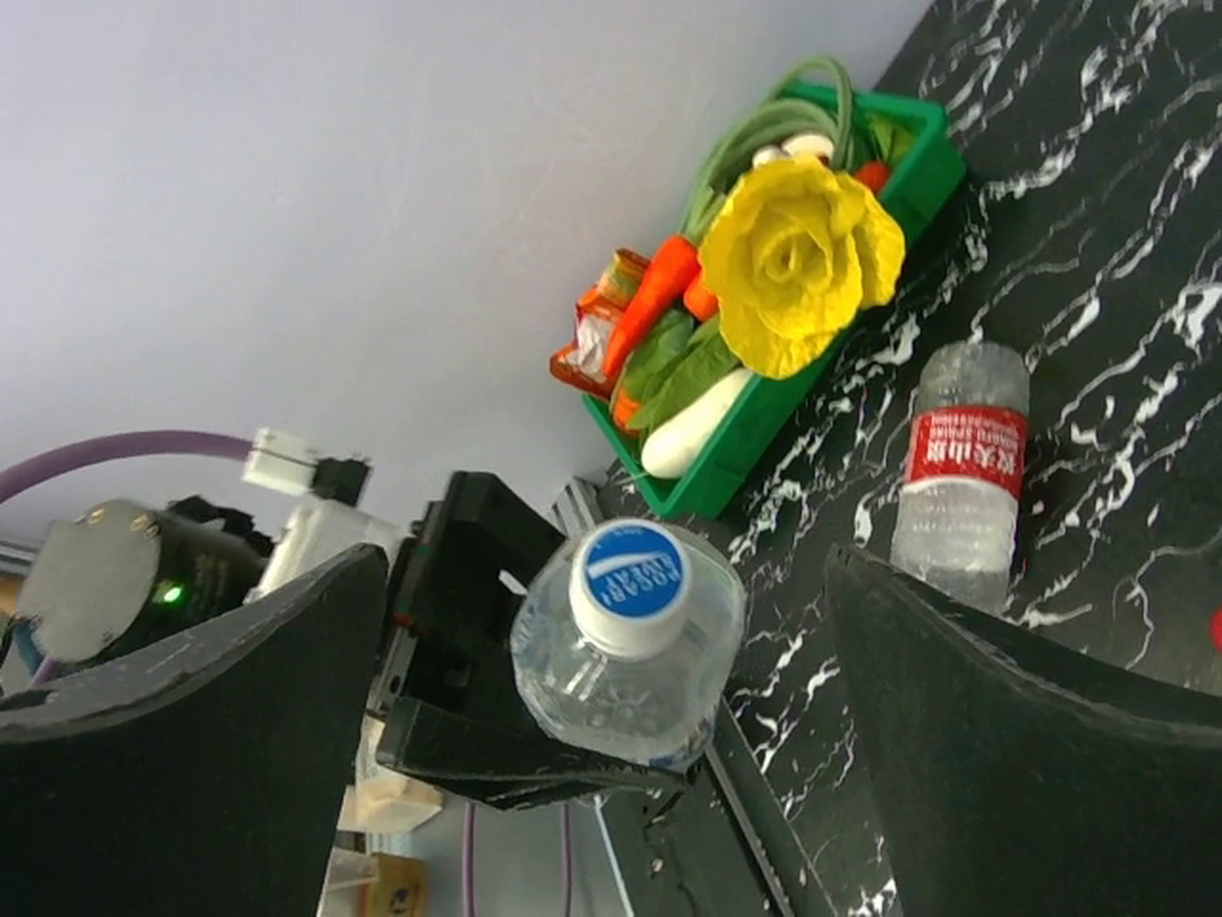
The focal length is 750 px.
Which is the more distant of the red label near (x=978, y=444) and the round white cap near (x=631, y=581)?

red label

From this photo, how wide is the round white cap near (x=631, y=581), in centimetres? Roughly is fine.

3

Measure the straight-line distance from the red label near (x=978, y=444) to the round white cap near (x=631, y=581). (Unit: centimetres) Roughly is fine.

31

